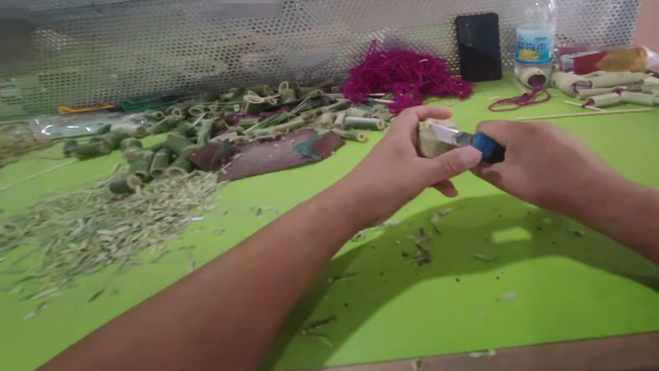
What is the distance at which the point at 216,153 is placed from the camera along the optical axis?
553 millimetres

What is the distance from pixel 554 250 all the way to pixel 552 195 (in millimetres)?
88

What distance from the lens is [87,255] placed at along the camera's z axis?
1.500 ft

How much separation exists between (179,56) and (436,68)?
0.737 metres

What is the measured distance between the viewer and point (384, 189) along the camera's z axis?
290mm

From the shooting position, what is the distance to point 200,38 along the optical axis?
106.2cm

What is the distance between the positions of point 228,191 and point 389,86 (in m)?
0.331

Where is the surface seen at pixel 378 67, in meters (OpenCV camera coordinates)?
(0.082, -0.269, 0.599)

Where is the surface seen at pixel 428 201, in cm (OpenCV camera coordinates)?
(10.5, 2.3, 40.1)

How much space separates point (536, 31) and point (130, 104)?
0.841 meters

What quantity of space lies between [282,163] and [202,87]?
0.411 meters

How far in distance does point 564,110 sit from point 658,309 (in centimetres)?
36.9

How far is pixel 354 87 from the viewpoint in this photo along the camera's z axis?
61.7 centimetres

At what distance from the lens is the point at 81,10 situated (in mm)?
1404

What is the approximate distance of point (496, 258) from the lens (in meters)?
0.322

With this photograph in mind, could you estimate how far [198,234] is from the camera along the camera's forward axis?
445 mm

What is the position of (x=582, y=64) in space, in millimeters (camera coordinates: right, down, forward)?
(456, -272, 546)

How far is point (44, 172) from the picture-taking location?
677mm
